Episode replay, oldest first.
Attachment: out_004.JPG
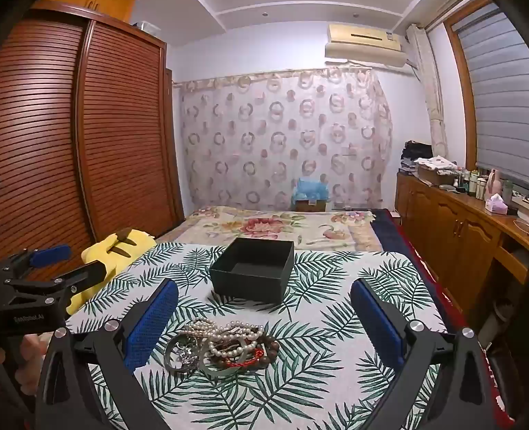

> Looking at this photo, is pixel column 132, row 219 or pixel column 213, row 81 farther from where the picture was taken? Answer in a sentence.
I'd go with pixel column 213, row 81.
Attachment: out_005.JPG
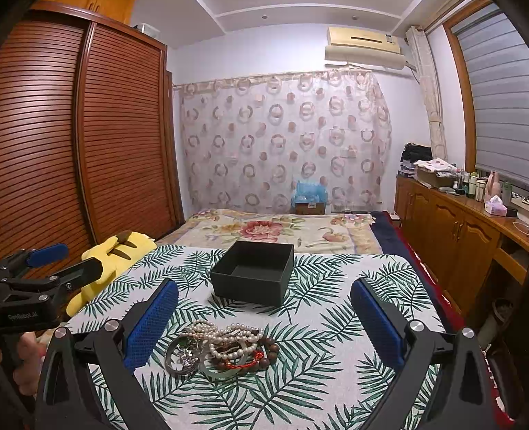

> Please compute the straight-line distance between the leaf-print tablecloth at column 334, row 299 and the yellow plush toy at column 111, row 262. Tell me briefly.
Straight line: 28.9 inches.
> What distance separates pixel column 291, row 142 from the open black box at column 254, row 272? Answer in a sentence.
The distance is about 75.3 inches.
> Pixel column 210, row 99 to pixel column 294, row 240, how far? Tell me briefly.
Close to 72.9 inches.
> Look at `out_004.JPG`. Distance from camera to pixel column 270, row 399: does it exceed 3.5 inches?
Yes
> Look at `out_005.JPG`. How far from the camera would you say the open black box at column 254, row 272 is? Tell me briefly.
Somewhere near 17.4 inches.
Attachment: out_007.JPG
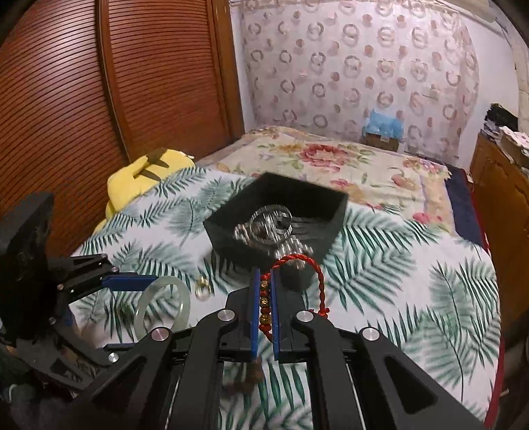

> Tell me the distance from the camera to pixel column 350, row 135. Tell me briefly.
Approximately 72.5 inches.
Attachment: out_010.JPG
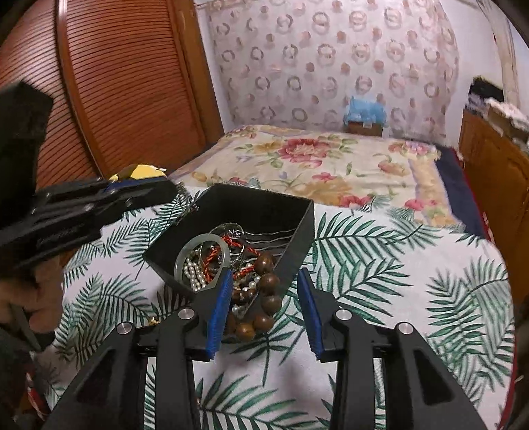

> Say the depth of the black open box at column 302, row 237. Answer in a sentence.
The depth is 7.4 inches.
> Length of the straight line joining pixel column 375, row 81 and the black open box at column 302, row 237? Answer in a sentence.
That's roughly 75.3 inches.
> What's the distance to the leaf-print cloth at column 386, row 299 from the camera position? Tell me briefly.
Looks like 6.4 inches.
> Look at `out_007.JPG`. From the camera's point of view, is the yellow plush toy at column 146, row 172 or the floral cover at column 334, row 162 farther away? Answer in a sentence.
I'd go with the floral cover.
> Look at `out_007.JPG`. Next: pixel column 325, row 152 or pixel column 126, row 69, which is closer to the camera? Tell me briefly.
Should be pixel column 126, row 69.
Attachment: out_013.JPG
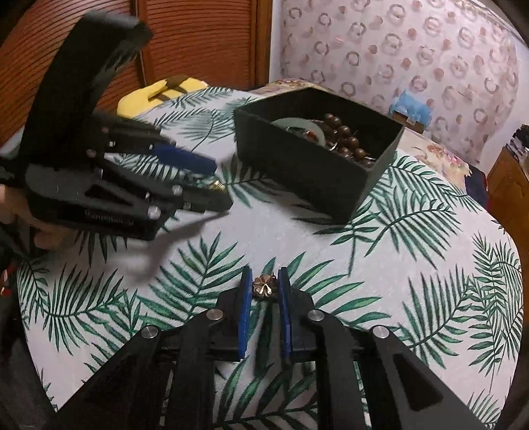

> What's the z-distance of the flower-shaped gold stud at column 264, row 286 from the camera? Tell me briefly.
Roughly 5.0 inches from the viewpoint.
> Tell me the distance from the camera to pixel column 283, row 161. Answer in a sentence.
That's 6.6 inches.
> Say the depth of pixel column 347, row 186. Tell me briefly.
5.3 inches or so.
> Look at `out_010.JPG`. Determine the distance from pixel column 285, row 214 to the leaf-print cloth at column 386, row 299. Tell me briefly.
5.3 inches
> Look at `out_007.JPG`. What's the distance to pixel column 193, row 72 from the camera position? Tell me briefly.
37.3 inches or so.
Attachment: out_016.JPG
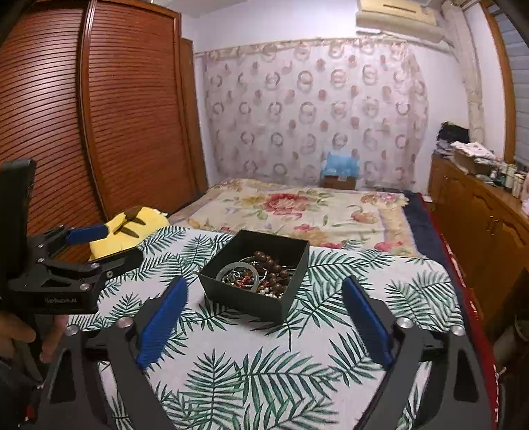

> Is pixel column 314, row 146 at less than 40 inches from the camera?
No
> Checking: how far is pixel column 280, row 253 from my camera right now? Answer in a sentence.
The camera is 14.1 inches from pixel column 280, row 253.
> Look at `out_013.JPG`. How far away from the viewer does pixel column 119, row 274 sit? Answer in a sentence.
It's about 5.1 inches away.
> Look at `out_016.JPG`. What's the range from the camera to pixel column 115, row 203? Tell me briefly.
Roughly 33.1 inches from the viewpoint.
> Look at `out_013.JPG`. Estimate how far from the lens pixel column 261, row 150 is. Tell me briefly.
Depth: 7.0 inches.
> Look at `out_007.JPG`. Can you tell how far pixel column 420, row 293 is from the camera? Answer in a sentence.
That's 7.2 inches.
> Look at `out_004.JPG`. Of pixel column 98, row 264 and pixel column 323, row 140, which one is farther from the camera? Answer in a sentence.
Pixel column 323, row 140 sits farther back.
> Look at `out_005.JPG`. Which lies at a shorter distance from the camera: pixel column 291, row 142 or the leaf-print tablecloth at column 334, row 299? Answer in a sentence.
The leaf-print tablecloth at column 334, row 299 is closer to the camera.
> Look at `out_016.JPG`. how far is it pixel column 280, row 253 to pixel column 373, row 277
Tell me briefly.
Looks like 6.6 inches.
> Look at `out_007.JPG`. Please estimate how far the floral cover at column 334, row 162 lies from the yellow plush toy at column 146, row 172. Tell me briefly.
approx 35.1 inches
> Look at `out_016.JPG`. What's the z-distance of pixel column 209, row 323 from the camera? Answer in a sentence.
The camera is 10.5 inches from pixel column 209, row 323.
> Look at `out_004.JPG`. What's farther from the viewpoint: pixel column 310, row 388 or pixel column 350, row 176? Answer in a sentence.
That's pixel column 350, row 176.
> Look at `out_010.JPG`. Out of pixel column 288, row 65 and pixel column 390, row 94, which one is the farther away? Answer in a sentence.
Pixel column 288, row 65, it's more distant.
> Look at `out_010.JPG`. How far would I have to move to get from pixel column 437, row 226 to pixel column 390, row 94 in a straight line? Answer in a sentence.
I get 57.9 inches.
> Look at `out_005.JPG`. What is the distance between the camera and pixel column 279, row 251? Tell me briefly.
About 17.2 inches from the camera.
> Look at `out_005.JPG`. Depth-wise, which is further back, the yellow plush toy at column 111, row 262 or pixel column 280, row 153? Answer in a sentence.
The more distant is pixel column 280, row 153.
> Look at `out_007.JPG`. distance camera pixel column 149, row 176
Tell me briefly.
Somewhere near 26.5 inches.
